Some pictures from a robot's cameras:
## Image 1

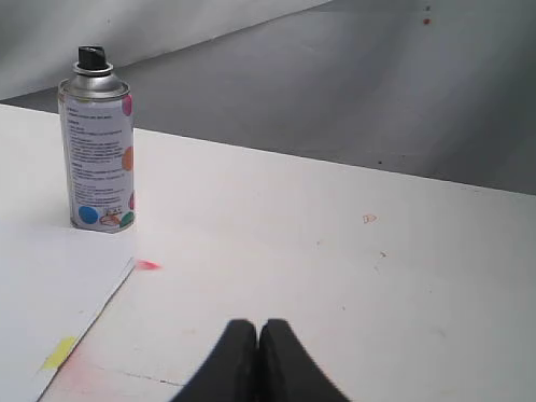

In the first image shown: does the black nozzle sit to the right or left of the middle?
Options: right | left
left
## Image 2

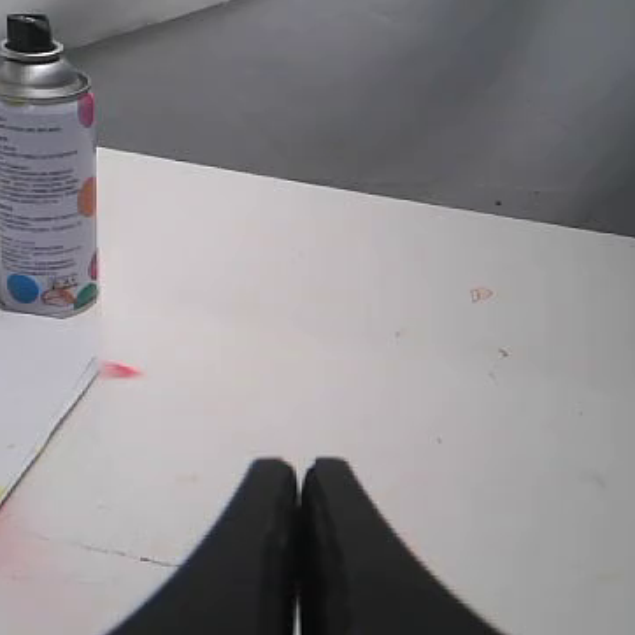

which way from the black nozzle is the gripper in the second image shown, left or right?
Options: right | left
right
